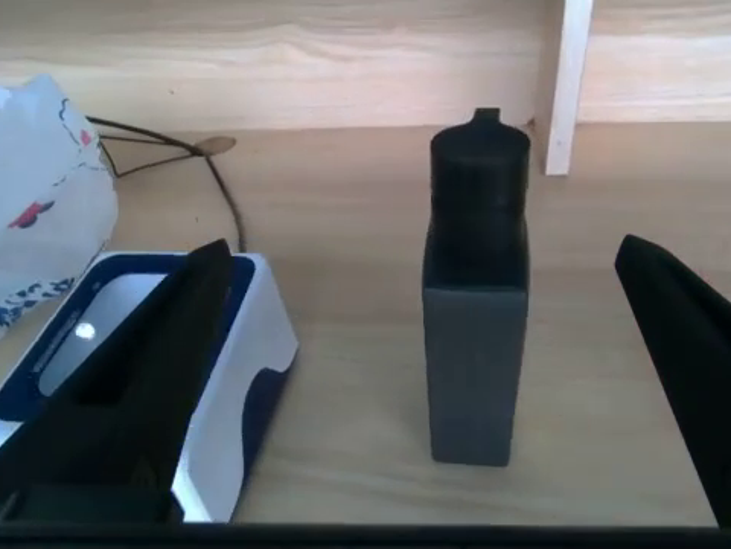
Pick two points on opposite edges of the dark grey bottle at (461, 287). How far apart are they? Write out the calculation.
Physical size ~ 3.1 cm
Endpoints: (422, 287), (527, 287)
Apparent size = 527 - 422 = 105 px
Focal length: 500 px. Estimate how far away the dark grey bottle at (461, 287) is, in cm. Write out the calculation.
Distance = focal length * physical size / apparent size = 500 * 3.1 / 105 = 14.8 cm
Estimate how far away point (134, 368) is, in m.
0.079
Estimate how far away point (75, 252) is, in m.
0.315
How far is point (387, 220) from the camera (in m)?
0.354
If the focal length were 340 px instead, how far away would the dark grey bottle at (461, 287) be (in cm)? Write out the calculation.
Distance = focal length * physical size / apparent size = 340 * 3.1 / 105 = 10.0 cm
